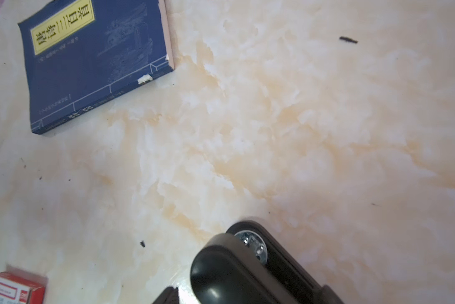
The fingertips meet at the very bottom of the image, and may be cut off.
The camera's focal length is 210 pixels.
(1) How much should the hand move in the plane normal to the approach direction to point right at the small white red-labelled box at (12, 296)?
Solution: left by 22.4 cm, down by 10.0 cm
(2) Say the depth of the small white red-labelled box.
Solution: approx. 20.3 cm
